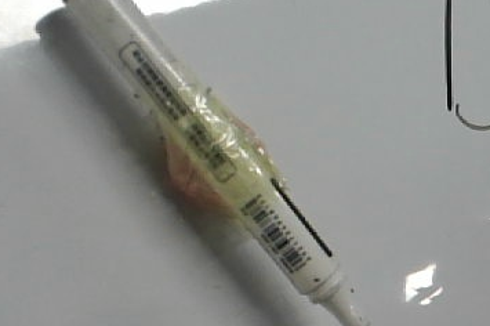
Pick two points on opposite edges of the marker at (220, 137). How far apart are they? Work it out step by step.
True size ≈ 1.7 cm
Endpoints: (191, 162), (237, 123)
Apparent size = sqrt((237 - 191)^2 + (162 - 123)^2) = 60 px
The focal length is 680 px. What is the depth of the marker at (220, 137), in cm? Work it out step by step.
Distance = focal length * true size / apparent size = 680 * 1.7 / 60 = 19.3 cm
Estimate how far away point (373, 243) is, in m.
0.23
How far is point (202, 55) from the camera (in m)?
0.22
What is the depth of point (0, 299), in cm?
17.3
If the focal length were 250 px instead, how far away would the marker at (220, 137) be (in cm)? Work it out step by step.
Distance = focal length * true size / apparent size = 250 * 1.7 / 60 = 7.1 cm
